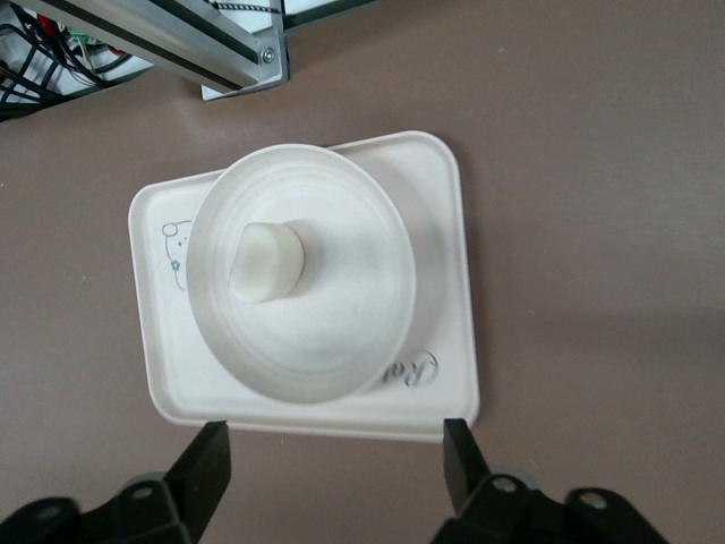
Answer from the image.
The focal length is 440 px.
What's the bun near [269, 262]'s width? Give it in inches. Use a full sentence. The width of the bun near [269, 262] is 2.1in.
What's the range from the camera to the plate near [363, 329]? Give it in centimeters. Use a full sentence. Seen from the camera, the plate near [363, 329] lies at a depth of 33.8cm.
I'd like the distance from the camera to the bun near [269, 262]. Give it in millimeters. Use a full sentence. Seen from the camera, the bun near [269, 262] lies at a depth of 315mm.
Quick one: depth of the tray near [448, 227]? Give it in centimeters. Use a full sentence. The range from the camera to the tray near [448, 227] is 30.7cm.
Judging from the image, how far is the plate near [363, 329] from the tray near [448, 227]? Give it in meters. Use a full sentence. Going straight from the plate near [363, 329] to the tray near [448, 227] covers 0.101m.
